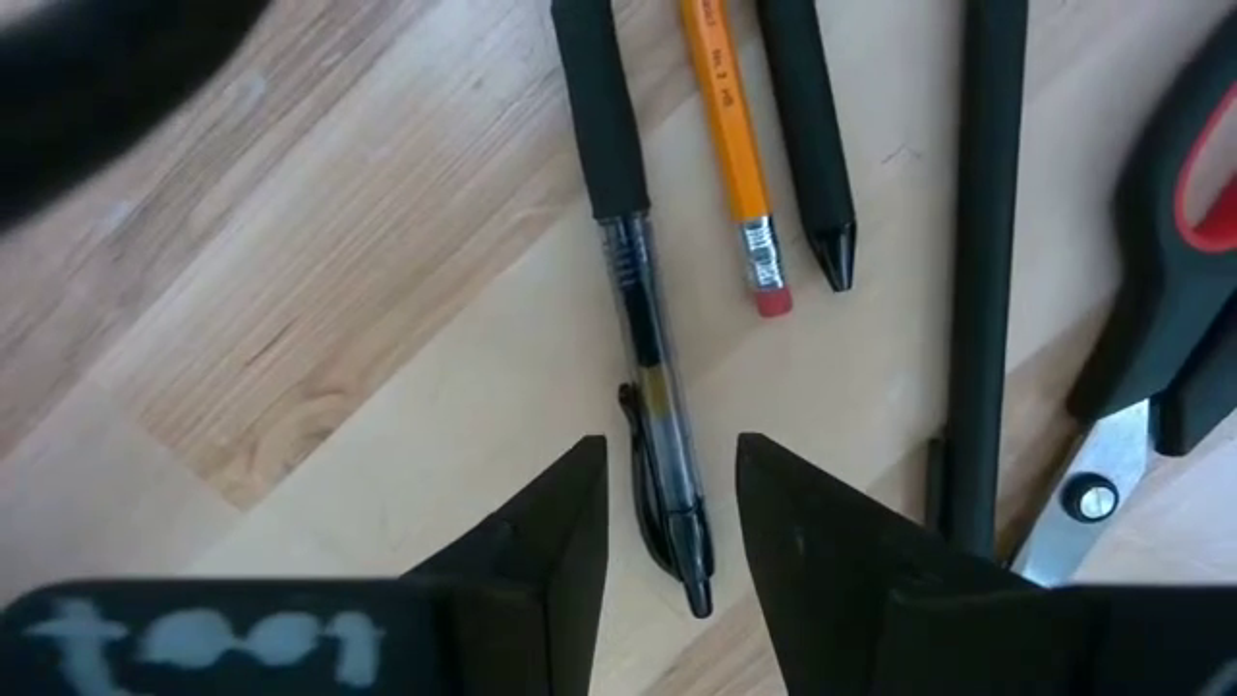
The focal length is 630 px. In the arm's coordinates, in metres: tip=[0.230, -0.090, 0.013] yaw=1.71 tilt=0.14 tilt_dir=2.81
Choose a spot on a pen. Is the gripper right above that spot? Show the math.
Pen: at (677, 540)
Going straight down, the gripper lands at: (667, 429)
Gap right in the image ≈ 0.003 m
Gap up in the image ≈ -0.025 m
Image right, in the arm's axes = (cos(yaw), sin(yaw)) = (cos(1.71), sin(1.71)) = (-0.139, 0.990)
Image up, in the arm's axes = (-sin(yaw), cos(yaw)) = (-0.990, -0.139)
Move = gap right · image right + gap up · image up = 0.003 · (-0.139, 0.990) + (-0.025) · (-0.990, -0.139) = (0.024, 0.006) m
New position = tip + move = (0.230, -0.090) + (0.024, 0.006) = (0.254, -0.084) m
Distance to move = √(0.024² + 0.006²) = 0.025 m
Lined up (within 0.02 m)? 0.025 ≥ 0.02, so no
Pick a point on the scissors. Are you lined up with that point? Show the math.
Scissors: at (1152, 397)
Going straight down, the gripper lands at: (667, 429)
Gap right in the image ≈ 0.099 m
Gap up in the image ≈ 0.006 m
Image right, in the arm's axes = (cos(yaw), sin(yaw)) = (cos(1.71), sin(1.71)) = (-0.139, 0.990)
Image up, in the arm's axes = (-sin(yaw), cos(yaw)) = (-0.990, -0.139)
Move = gap right · image right + gap up · image up = 0.099 · (-0.139, 0.990) + 0.006 · (-0.990, -0.139) = (-0.020, 0.097) m
New position = tip + move = (0.230, -0.090) + (-0.020, 0.097) = (0.210, 0.007) m
Distance to move = √((-0.020)² + 0.097²) = 0.099 m
Lined up (within 0.02 m)? 0.099 ≥ 0.02, so no
